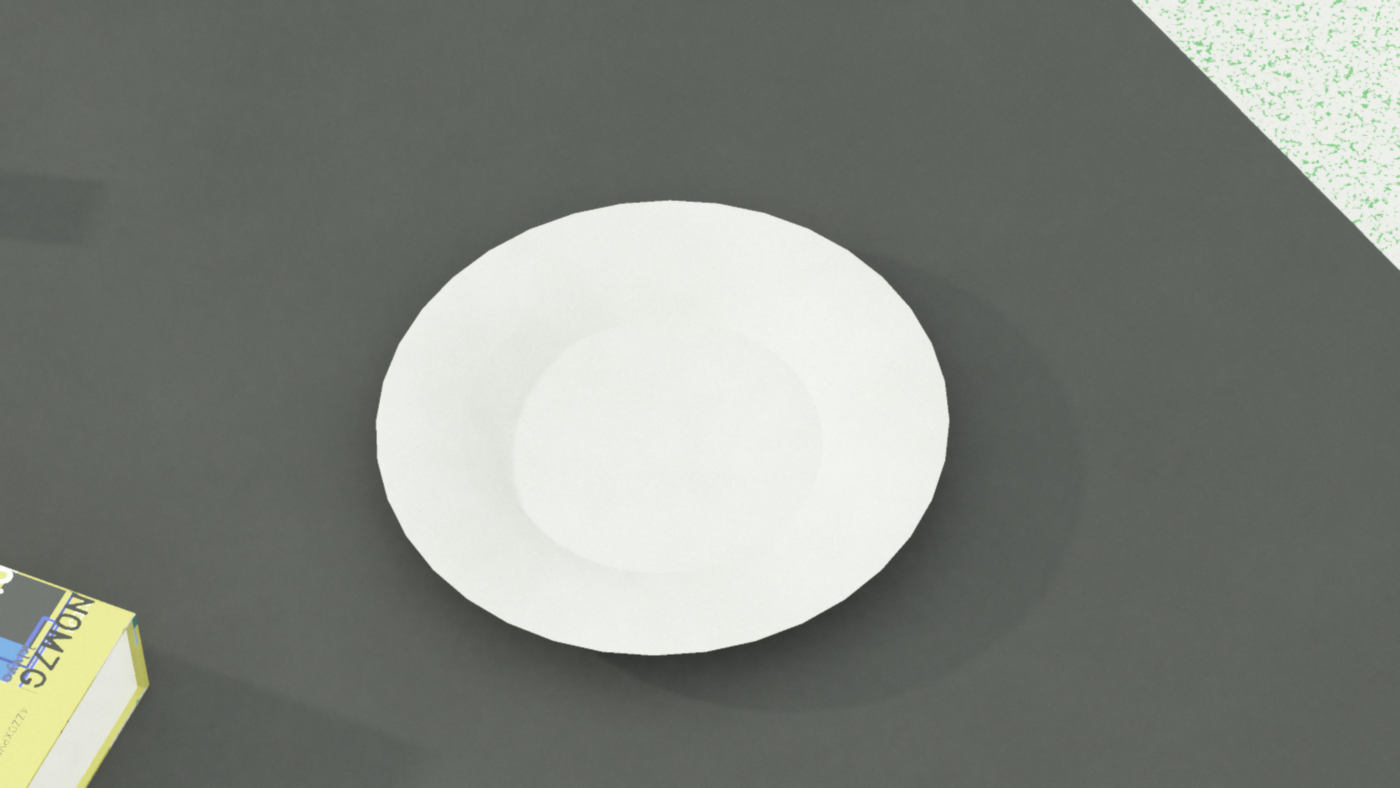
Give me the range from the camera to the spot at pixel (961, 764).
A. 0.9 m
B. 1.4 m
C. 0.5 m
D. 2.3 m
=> B
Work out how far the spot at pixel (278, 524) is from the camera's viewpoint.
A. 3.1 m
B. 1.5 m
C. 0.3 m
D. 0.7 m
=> B
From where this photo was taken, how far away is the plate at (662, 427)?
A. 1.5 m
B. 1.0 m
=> A
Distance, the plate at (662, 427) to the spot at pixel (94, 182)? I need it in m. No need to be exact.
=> 0.2 m
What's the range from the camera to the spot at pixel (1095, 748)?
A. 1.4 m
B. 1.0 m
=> A
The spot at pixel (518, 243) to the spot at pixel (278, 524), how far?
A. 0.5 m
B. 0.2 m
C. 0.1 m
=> C
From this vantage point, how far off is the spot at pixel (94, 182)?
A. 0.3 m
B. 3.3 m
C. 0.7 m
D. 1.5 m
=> D
